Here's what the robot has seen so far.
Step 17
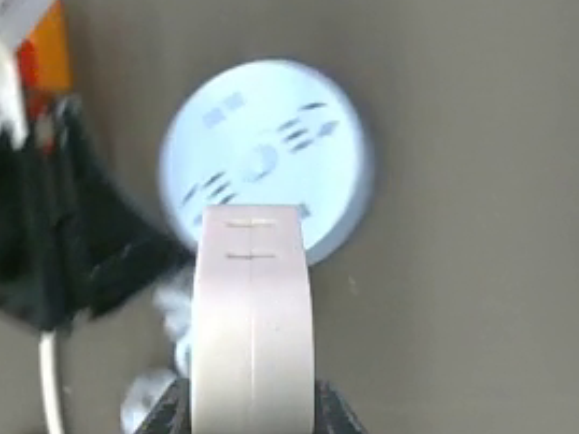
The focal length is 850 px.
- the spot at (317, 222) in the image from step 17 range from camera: 395 mm
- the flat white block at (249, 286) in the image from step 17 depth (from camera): 118 mm
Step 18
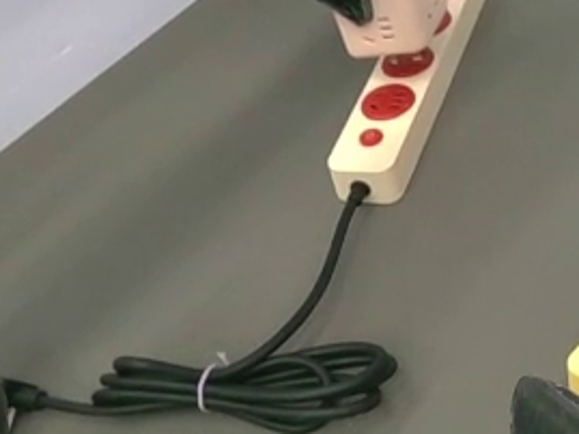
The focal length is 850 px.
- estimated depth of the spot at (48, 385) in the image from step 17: 452 mm
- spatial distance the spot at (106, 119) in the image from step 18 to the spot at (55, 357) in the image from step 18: 252 mm
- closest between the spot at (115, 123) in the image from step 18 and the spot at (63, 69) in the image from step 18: the spot at (115, 123) in the image from step 18
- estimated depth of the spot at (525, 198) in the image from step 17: 395 mm
